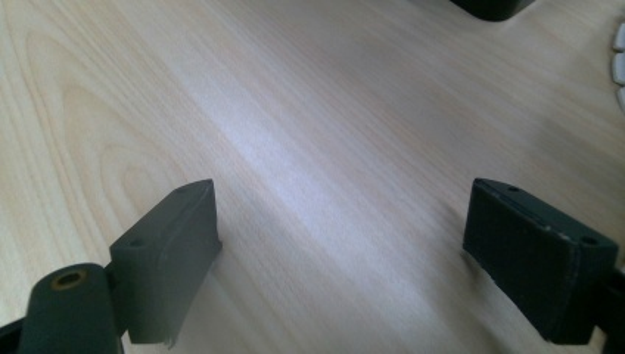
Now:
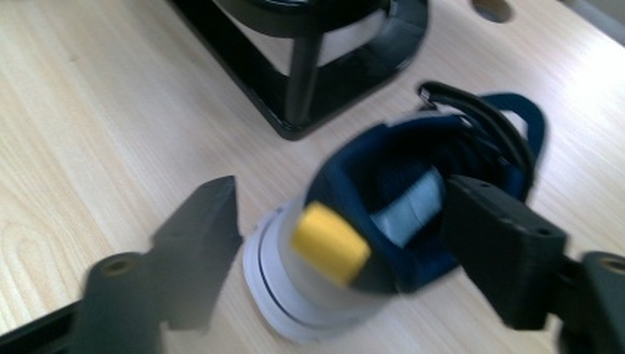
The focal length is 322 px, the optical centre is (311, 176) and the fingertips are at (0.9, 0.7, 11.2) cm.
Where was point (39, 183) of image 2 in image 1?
[142, 92]
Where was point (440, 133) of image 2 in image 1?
out of view
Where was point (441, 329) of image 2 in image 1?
out of view
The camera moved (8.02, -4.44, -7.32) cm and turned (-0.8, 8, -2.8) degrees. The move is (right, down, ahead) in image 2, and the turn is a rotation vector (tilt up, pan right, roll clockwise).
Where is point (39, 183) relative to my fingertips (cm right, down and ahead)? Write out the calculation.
Match in image 1: (142, 92)
Lens distortion: small
Corrected for the turn = (142, 92) rotated by (0.8, -8, 2.8) degrees = (84, 69)
Parallax in y = 69 - 183 = -114 px
Pixels from centre = 69 - 176 = -107 px
Depth = (focal length * move down - pixels from centre * move ahead) / parallax = (322 * (-4.44) - (-107) * (-7.32)) / (-114) = (-1429.68 - 783.24) / (-114) = -2212.92 / (-114) = 19.4 cm
Right of the camera ~ -16.7 cm
Down from the camera ~ 0.4 cm
Offset = (right, down, depth) - fingertips = (-16.7, 0.4, 19.4) - (0.9, 0.7, 11.2) = (-17.6, -0.3, 8.2) cm
Is that point where the fingertips would close? no
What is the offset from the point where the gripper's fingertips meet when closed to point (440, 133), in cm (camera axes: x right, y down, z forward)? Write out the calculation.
Match in image 1: out of view, so can't triangulate
Depth ~ 13.8 cm
Right of the camera = (x - centre x) * depth / focal length = (440 - 311) * 13.8 / 322 = 5.5 cm
Down from the camera = (y - centre y) * depth / focal length = (133 - 176) * 13.8 / 322 = -1.8 cm
Offset = (right, down, depth) - fingertips = (5.5, -1.8, 13.8) - (0.9, 0.7, 11.2) = (4.6, -2.5, 2.6) cm
Is that point where the fingertips would close? no
